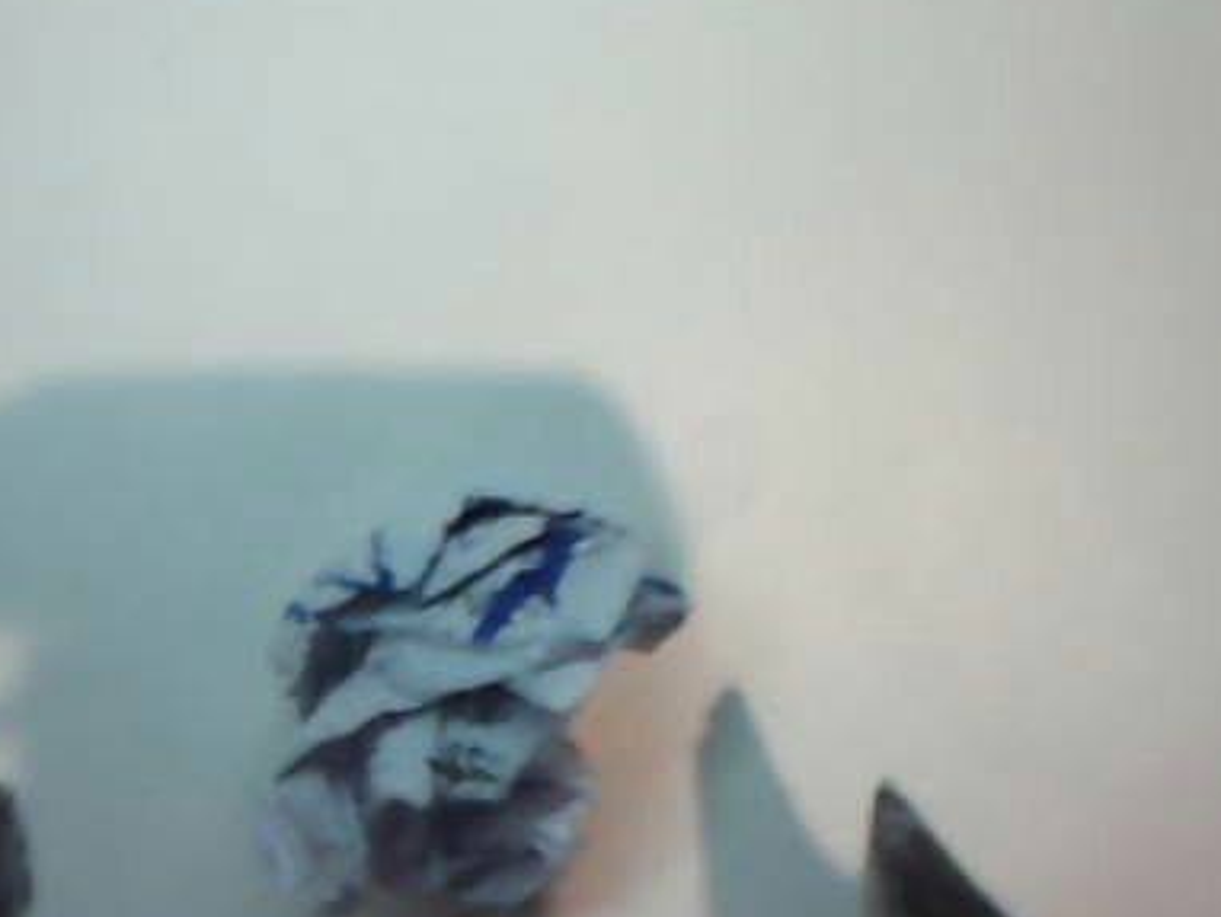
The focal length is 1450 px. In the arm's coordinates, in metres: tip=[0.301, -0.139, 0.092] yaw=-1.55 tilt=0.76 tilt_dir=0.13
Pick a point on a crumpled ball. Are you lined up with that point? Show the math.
Crumpled ball: at (458, 704)
Where the gripper would land if lowered vertically: (513, 790)
Offset right in the picture ≈ -0.005 m
Offset up in the picture ≈ 0.007 m
Picture right, in the arm's axes = (cos(yaw), sin(yaw)) = (cos(-1.55), sin(-1.55)) = (0.021, -1.000)
Picture up, in the arm's axes = (-sin(yaw), cos(yaw)) = (1.000, 0.021)
Move = offset right × picture right + offset up × picture up = -0.005 × (0.021, -1.000) + 0.007 × (1.000, 0.021) = (0.007, 0.005) m
Goal = tip + move = (0.301, -0.139) + (0.007, 0.005) = (0.308, -0.134) m
Distance to move = √(0.007² + 0.005²) = 0.009 m
Lined up (within 0.02 m)? 0.009 < 0.02, so yes
